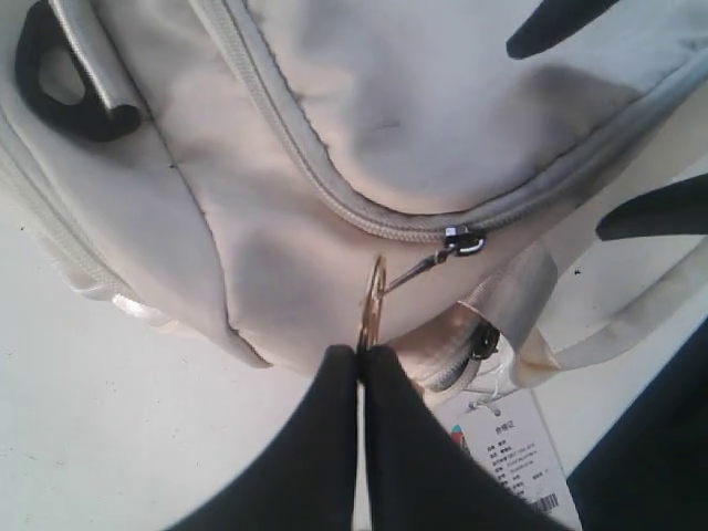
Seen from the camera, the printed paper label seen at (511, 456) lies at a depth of 311 millimetres.
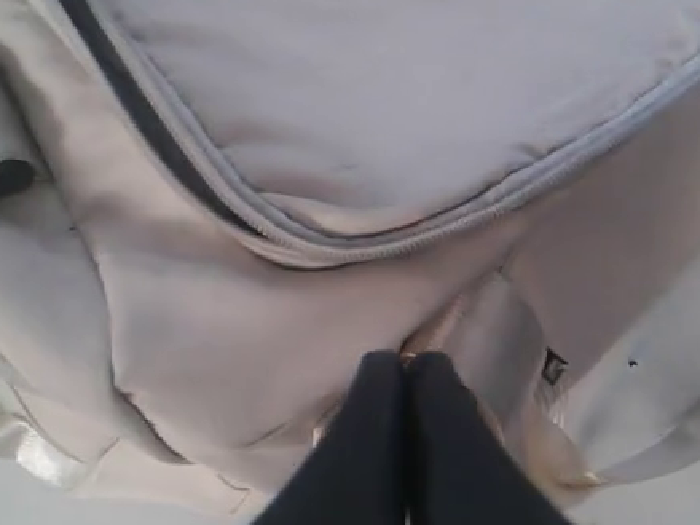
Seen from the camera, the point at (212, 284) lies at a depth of 211 millimetres.
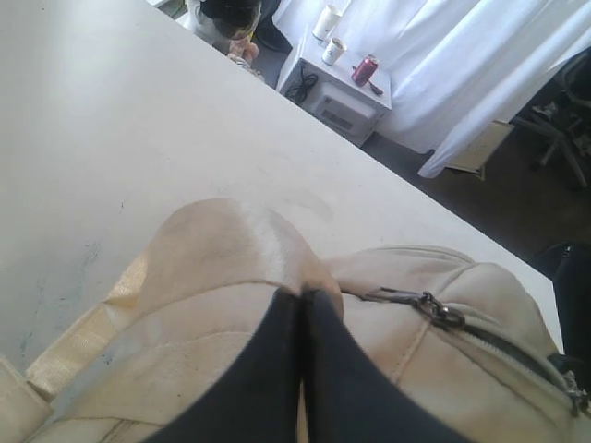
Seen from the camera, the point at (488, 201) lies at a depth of 2960 millimetres.
